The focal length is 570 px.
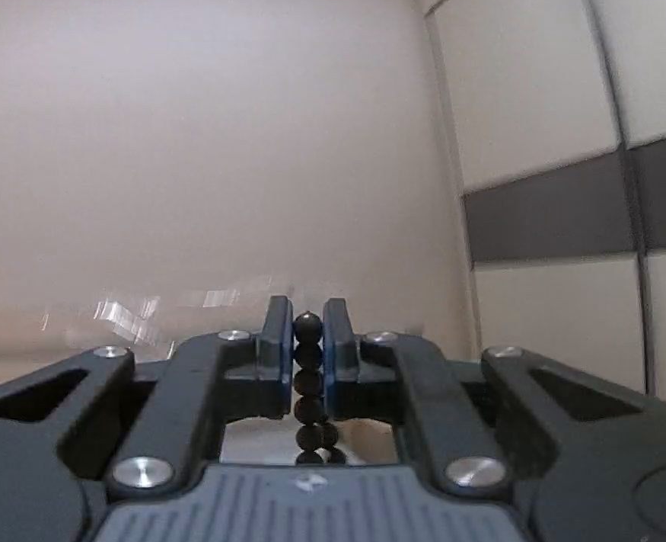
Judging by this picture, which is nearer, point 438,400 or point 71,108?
point 438,400

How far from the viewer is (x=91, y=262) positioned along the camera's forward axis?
1.762 metres

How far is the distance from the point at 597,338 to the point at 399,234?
85.7 cm

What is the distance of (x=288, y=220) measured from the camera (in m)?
2.002

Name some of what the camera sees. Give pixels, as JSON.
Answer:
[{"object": "black bead bracelet", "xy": [308, 379]}]

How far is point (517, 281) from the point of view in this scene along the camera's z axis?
76.43 inches

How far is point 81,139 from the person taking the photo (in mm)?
1748

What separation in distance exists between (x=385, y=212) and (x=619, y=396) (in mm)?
2077

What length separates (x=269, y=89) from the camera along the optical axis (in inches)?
78.09

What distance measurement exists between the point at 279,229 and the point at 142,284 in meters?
0.514

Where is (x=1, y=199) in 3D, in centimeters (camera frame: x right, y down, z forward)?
(-109.8, -20.0, 165.3)

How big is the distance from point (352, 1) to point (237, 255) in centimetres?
111.1

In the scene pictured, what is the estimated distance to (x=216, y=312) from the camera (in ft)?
6.175

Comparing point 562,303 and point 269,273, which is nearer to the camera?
point 562,303

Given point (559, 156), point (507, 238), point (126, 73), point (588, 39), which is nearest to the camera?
point (588, 39)

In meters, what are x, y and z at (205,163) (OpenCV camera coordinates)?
(-0.438, -0.364, 1.902)

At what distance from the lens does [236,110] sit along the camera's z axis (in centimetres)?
194.0

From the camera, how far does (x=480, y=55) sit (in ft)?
6.318
